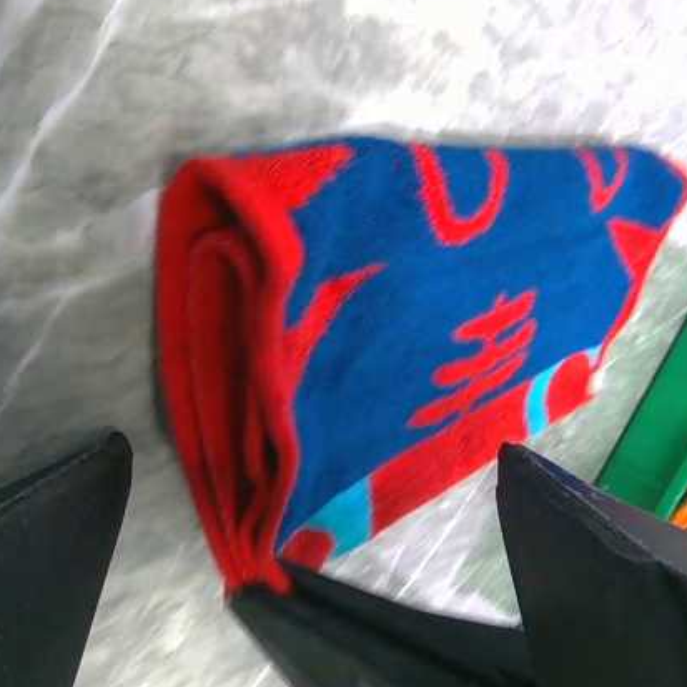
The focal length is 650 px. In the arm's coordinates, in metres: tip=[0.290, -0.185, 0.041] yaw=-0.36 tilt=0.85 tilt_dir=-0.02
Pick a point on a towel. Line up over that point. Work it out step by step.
Towel: pixel (381, 310)
Where the gripper would land: (285, 438)
Error right in the image: about 0.047 m
Error up in the image: about 0.011 m
Image right, in the arm's axes = (cos(yaw), sin(yaw)) = (cos(-0.36), sin(-0.36)) = (0.936, -0.352)
Image up, in the arm's axes = (-sin(yaw), cos(yaw)) = (0.352, 0.936)
Move = error right * image right + error up * image up = 0.047 * (0.936, -0.352) + 0.011 * (0.352, 0.936) = (0.048, -0.006) m
New position = tip + move = (0.290, -0.185) + (0.048, -0.006) = (0.338, -0.191) m
Length of the move = sqrt(0.048^2 + (-0.006)^2) = 0.048 m
Lined up to begin with (within 0.02 m)? 0.048 >= 0.02, so no
